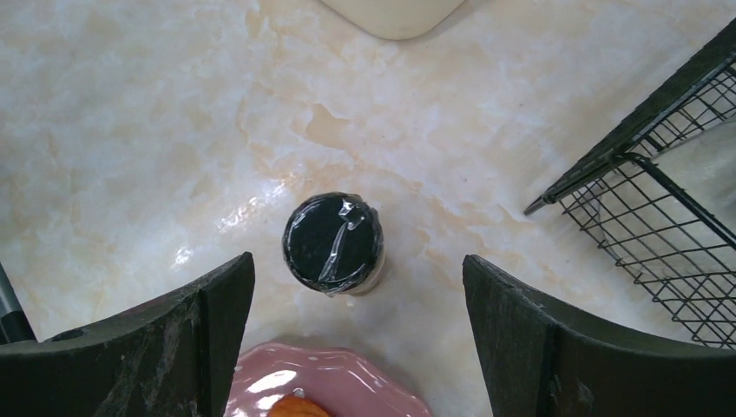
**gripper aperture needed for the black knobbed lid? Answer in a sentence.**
To fit around the black knobbed lid, the fingers should spread 1.5in.

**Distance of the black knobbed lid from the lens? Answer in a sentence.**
Measured from the camera, the black knobbed lid is 5.8in away.

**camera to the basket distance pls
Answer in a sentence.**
The camera depth at the basket is 9.5in.

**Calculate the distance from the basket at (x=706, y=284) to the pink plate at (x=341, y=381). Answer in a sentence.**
The distance of the basket at (x=706, y=284) from the pink plate at (x=341, y=381) is about 9.6in.

